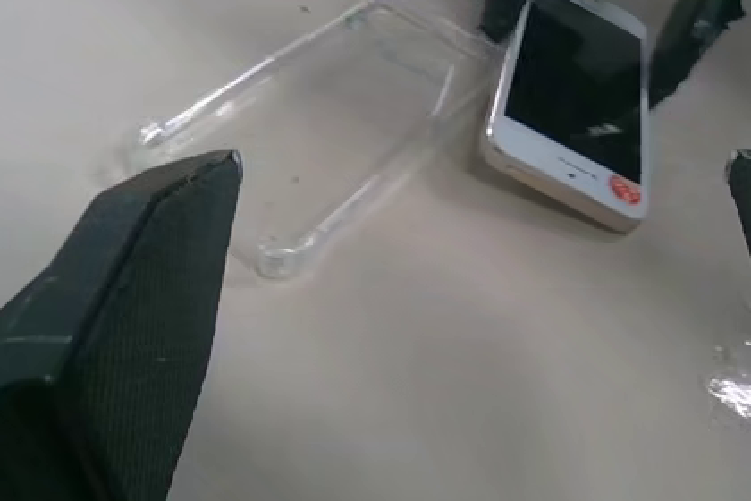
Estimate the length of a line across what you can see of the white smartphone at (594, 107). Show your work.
Real size ≈ 5.1 cm
Endpoints: (503, 64), (650, 134)
Size in the image = √((650 - 503)² + (134 - 64)²) = 163 px
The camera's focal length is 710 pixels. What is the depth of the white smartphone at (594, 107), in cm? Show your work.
Distance from the camera = focal length · real size / size in the image = 710 · 5.1 / 163 = 22.2 cm
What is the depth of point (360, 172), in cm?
19.4
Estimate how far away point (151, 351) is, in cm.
7.0
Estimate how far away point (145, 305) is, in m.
0.07
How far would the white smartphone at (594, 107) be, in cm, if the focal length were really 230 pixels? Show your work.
Distance from the camera = focal length · real size / size in the image = 230 · 5.1 / 163 = 7.2 cm
